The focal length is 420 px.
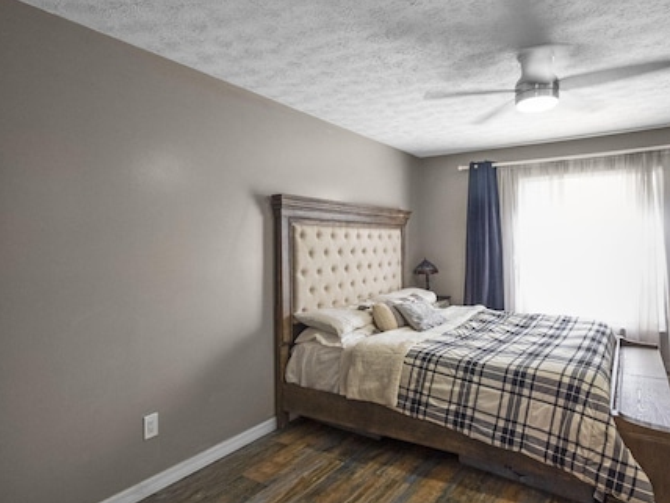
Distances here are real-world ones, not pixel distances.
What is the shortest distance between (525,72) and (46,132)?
241cm

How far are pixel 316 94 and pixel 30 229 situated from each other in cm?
182

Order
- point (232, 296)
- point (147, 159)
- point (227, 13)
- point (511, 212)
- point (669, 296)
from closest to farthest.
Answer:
point (227, 13), point (147, 159), point (232, 296), point (669, 296), point (511, 212)

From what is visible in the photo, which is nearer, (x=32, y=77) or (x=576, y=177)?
(x=32, y=77)

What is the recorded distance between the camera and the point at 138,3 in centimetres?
186

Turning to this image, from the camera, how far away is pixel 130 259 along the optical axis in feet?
7.40

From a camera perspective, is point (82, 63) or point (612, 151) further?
point (612, 151)

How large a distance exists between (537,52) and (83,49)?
2.25 m

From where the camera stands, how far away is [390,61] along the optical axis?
2346 millimetres

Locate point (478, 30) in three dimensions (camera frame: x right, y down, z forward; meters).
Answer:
(0.69, -1.06, 1.95)

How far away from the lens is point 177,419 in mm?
2488

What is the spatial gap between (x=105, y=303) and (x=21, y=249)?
43cm

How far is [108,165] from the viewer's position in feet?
7.13

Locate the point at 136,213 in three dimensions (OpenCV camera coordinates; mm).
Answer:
(-1015, -198, 2281)

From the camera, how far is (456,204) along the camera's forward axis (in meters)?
4.68

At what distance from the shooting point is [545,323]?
3.39 metres

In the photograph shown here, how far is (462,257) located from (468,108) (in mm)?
1975

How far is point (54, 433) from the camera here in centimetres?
199

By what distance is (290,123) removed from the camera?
126 inches

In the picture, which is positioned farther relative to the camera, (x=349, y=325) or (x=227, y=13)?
(x=349, y=325)

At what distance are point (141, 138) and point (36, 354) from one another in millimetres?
1135

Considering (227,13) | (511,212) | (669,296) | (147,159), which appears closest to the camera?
(227,13)

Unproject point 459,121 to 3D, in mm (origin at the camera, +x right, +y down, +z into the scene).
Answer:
(1048, -1083, 3425)
